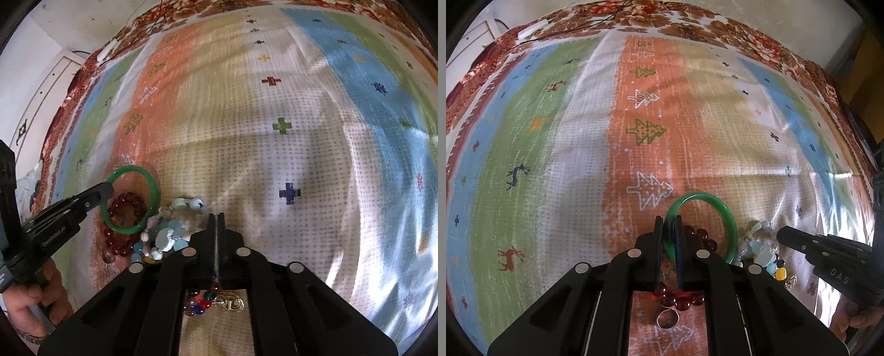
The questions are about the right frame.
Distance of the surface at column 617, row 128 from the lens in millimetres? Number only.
173
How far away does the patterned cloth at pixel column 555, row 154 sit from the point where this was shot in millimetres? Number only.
144
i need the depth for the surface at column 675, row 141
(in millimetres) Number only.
180
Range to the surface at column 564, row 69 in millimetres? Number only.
207
